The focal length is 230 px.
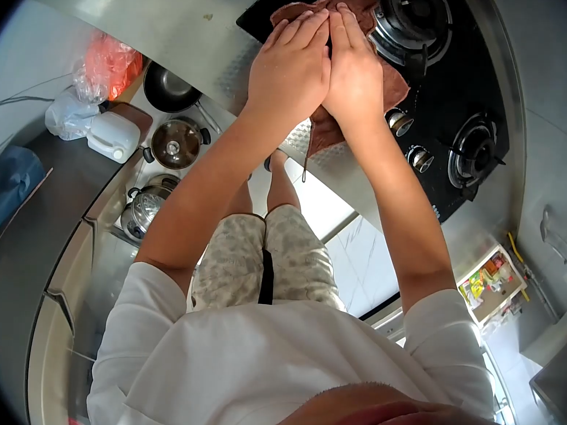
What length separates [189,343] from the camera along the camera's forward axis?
0.636ft

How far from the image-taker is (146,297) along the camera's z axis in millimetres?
214

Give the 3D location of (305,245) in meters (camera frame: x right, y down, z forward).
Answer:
(0.063, 0.098, 0.656)

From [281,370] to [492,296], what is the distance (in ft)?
4.840

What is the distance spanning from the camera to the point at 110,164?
2.279ft

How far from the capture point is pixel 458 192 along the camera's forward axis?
0.487 meters

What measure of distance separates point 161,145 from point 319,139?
35.52 inches

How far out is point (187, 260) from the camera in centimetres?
28.7

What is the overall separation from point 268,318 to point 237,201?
0.772 metres

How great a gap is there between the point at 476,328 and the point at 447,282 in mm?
93

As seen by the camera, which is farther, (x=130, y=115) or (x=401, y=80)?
(x=130, y=115)

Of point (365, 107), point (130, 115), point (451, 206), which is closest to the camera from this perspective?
point (365, 107)

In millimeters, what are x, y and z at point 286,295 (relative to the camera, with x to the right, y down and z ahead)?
(5, 203, 522)

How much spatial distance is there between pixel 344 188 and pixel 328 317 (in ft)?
0.876

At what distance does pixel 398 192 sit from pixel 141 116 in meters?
1.158

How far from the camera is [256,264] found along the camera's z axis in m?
0.636

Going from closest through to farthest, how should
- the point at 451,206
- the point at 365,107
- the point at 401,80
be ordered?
the point at 365,107, the point at 401,80, the point at 451,206

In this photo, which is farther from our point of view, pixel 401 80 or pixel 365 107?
pixel 401 80

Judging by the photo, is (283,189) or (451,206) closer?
(451,206)

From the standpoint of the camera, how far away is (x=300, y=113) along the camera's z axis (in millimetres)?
238

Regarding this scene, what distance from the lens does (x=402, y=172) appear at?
25.8 centimetres

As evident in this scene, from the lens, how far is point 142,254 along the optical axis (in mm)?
267

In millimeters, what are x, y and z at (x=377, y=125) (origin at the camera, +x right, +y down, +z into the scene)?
(115, -108, 246)
